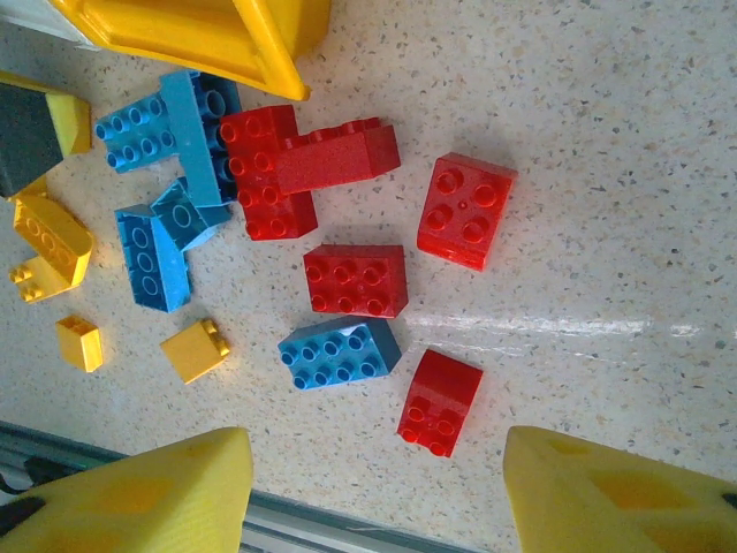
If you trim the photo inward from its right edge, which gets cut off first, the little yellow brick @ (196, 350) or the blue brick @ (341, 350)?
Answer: the blue brick
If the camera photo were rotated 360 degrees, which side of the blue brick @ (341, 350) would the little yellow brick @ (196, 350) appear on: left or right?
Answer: left
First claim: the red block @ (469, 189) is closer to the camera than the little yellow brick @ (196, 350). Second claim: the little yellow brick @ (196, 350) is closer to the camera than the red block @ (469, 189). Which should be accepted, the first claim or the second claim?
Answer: the first claim
